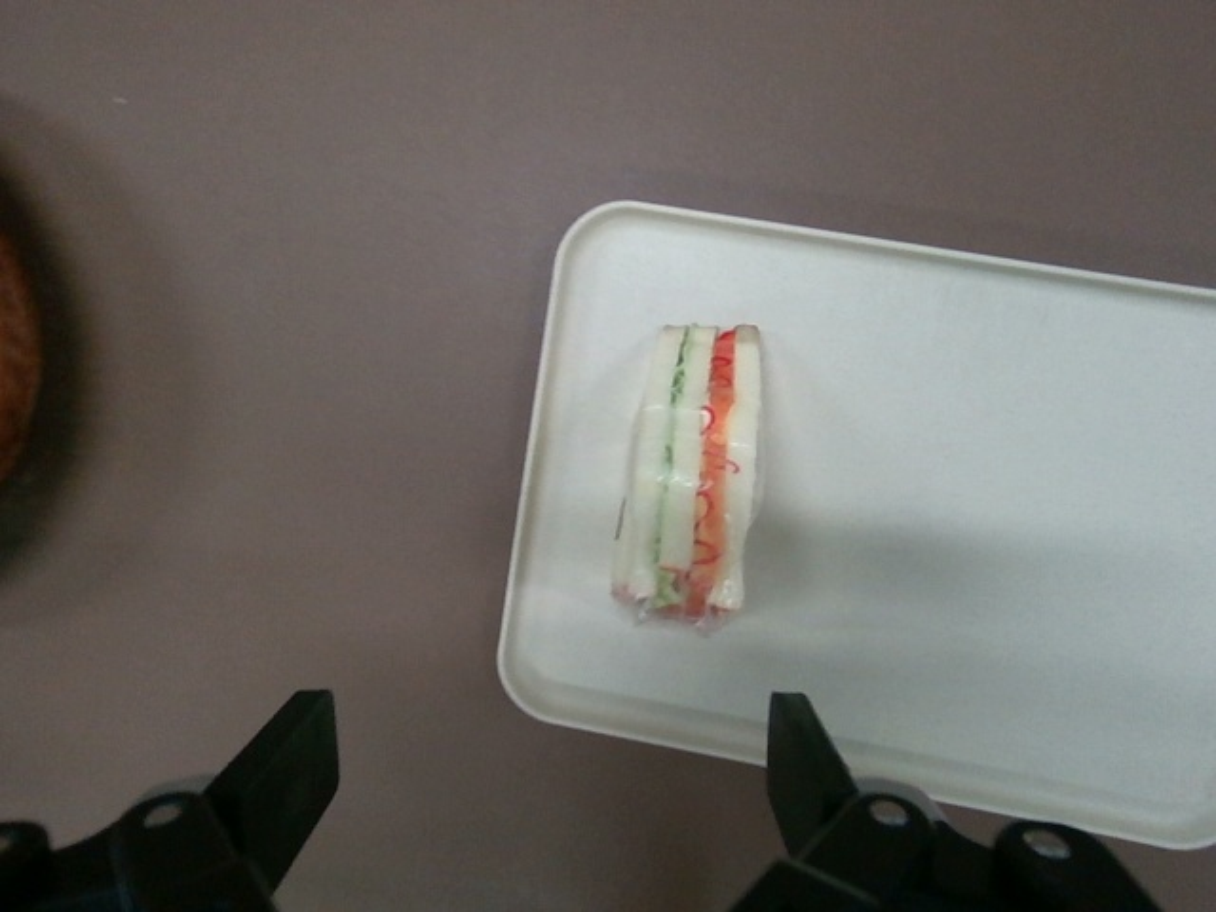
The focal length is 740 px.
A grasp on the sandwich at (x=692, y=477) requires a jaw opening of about 5.4 cm.
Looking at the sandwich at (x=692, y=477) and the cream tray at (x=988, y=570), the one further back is the cream tray.
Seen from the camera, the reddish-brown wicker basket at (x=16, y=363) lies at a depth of 35.6 cm.
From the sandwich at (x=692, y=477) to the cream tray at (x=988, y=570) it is 17.2 cm.
